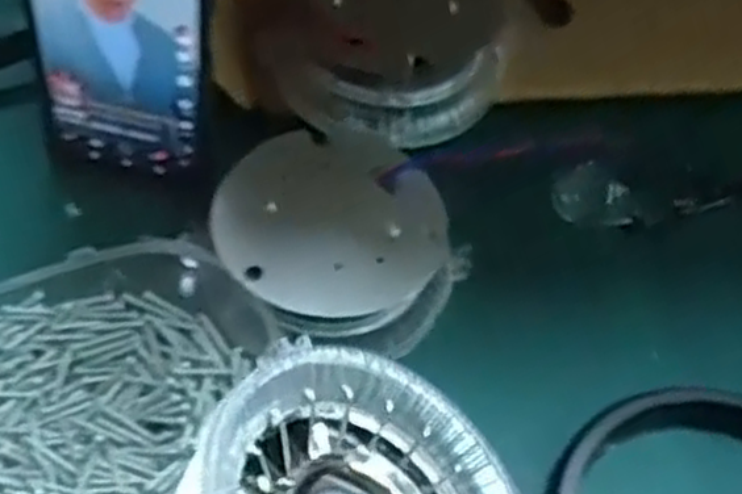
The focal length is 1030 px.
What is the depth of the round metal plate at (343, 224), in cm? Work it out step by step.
Endpoints: (209, 224), (448, 224)
Actual size ≈ 10.3 cm
Size in the image = 448 − 209 = 239 px
Depth = focal length × actual size ÷ size in the image = 1030 × 10.3 ÷ 239 = 44.4 cm
